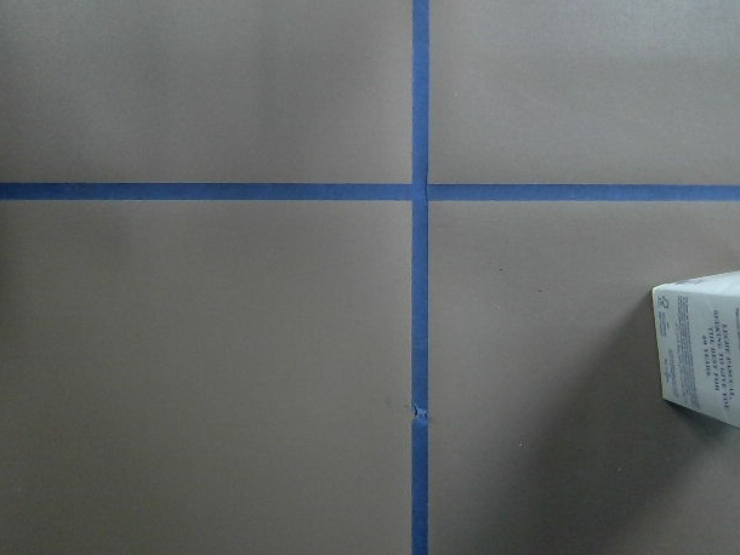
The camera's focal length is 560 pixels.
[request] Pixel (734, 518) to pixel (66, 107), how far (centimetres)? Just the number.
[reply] 47.8
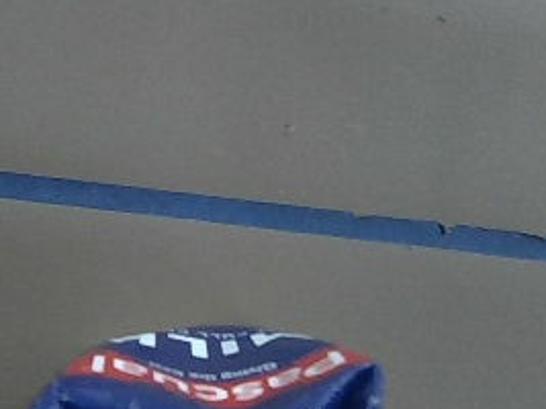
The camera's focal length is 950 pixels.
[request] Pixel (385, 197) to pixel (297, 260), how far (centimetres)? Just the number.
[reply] 4.0
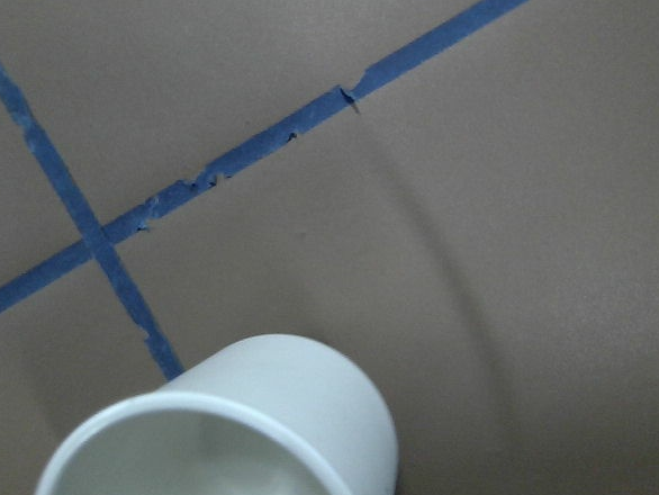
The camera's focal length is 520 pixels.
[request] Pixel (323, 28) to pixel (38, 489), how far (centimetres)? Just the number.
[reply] 24.1
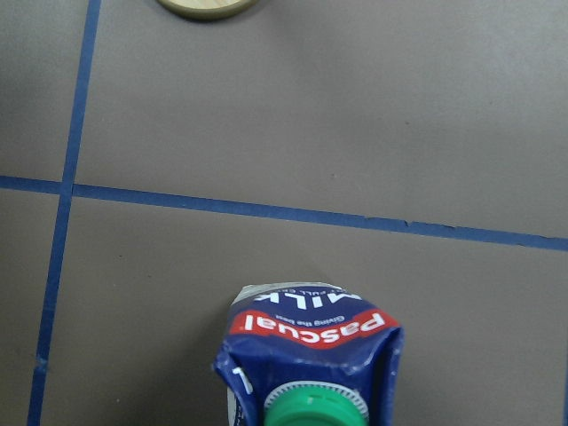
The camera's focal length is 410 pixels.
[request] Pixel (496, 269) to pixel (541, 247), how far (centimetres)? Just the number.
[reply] 3.9
